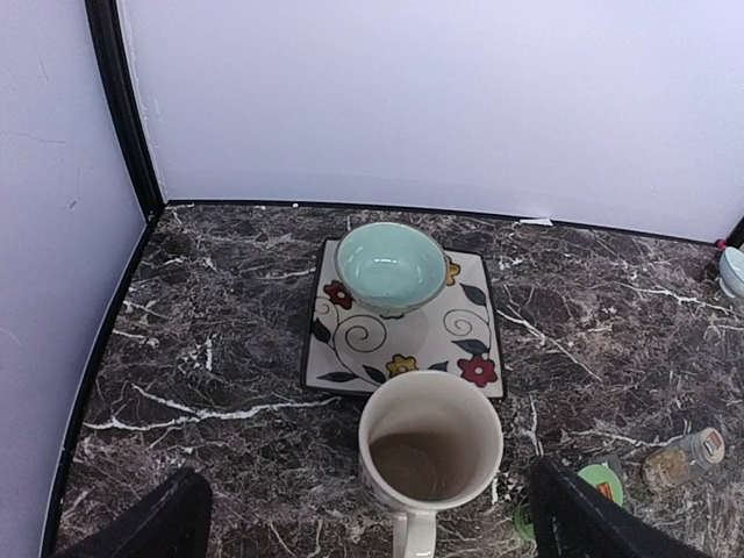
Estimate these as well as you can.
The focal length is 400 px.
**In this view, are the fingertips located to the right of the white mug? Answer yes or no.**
No

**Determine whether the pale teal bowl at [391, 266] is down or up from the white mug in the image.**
Up

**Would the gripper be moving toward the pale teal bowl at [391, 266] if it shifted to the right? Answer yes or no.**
Yes

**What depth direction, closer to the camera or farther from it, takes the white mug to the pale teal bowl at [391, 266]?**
Farther

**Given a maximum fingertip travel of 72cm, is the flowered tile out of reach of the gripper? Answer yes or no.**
No

